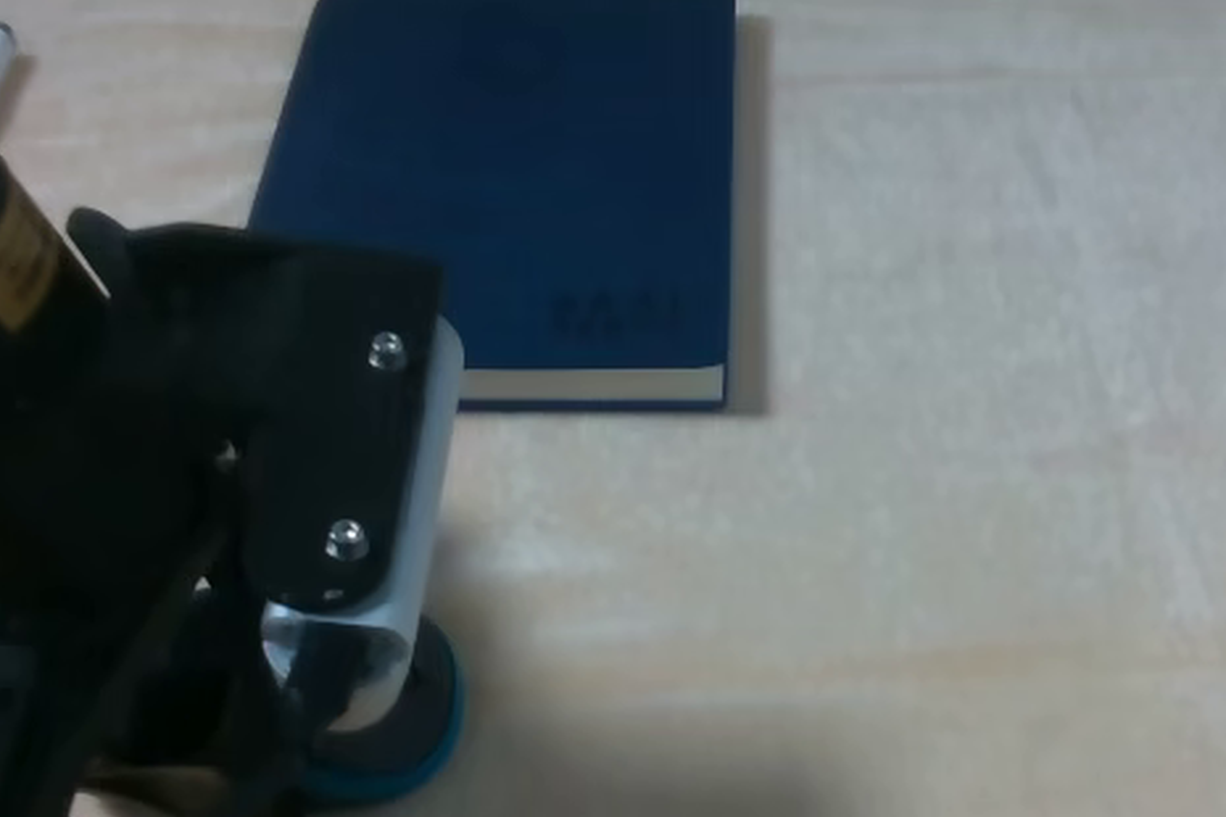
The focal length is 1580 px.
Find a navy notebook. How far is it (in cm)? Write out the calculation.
Pixel: (520, 127)
Edges: (259, 188), (729, 188)
Span in pixels = 729 - 259 = 470 px
Actual span: about 15.5 cm
Depth = focal length * actual span / span in pixels = 1580 * 15.5 / 470 = 52.1 cm
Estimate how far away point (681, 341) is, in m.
0.485
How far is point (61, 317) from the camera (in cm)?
24.2
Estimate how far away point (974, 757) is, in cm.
41.9
